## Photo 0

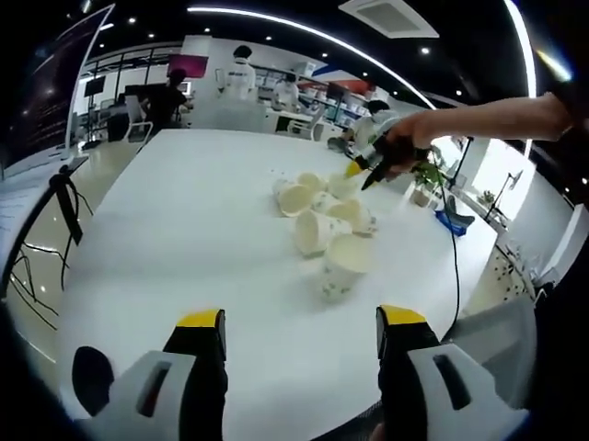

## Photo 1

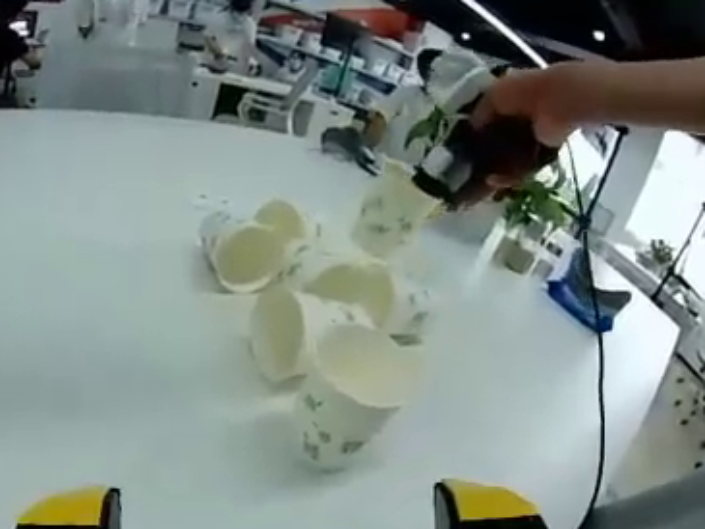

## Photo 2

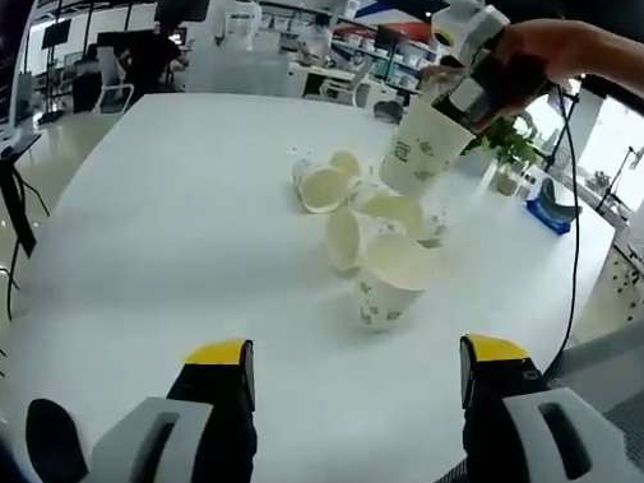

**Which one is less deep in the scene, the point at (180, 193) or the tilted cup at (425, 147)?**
Pretty sure it's the tilted cup at (425, 147).

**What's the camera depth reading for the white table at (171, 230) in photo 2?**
Its depth is about 318 mm.

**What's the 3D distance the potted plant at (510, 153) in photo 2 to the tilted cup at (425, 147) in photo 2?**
Looks like 701 mm.

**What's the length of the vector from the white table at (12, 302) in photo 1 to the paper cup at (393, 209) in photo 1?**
Around 367 mm.

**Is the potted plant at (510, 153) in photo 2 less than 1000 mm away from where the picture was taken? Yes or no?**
Yes

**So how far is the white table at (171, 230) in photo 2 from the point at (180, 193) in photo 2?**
The distance is about 92 mm.

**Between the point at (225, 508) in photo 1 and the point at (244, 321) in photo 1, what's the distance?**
I get 192 mm.

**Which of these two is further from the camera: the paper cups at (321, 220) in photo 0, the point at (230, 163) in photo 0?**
The point at (230, 163) in photo 0 is deeper.

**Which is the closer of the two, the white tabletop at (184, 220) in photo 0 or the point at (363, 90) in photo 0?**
The white tabletop at (184, 220) in photo 0, it seems.

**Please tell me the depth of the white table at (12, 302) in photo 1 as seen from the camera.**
Depth: 260 mm.

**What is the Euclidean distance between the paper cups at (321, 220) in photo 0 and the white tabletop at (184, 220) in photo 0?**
I'd say 252 mm.

